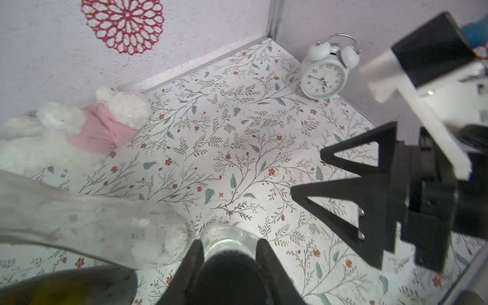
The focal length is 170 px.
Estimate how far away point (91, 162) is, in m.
0.352
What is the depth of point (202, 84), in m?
0.507
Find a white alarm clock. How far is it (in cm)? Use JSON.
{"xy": [328, 64], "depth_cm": 39.5}
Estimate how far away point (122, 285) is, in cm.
25.7
